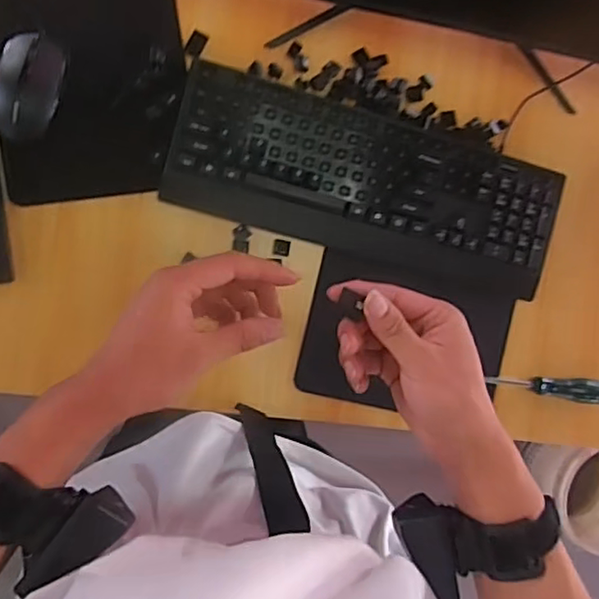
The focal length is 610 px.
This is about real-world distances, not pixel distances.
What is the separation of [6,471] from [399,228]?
1.525 ft

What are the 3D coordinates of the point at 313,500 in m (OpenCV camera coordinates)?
(0.011, 0.170, 0.519)

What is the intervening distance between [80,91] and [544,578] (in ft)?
1.93

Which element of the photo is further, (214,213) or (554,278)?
(554,278)

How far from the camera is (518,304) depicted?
715 millimetres

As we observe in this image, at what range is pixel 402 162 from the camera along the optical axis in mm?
680

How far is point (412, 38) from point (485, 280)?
0.939 feet

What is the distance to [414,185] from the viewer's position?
678 mm

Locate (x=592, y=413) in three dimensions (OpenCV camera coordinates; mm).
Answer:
(352, 137, 738)

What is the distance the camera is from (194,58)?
2.116ft

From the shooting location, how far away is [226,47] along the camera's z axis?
2.151 ft

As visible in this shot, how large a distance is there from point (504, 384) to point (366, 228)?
25.0 cm

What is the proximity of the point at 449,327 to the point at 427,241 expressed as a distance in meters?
0.30

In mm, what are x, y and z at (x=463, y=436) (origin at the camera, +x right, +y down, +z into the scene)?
(103, 86, 385)

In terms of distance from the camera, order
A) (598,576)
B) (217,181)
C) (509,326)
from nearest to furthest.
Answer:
(217,181), (509,326), (598,576)

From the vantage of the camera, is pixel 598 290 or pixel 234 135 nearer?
pixel 234 135

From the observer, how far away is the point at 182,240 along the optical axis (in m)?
0.66

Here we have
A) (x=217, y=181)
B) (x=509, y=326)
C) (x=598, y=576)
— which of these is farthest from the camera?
(x=598, y=576)

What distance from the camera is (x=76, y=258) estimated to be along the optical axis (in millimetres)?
642

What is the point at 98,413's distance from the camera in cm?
34.3

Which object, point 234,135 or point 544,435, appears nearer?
point 234,135

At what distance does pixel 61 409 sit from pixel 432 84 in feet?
1.77

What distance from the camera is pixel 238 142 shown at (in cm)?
64.1
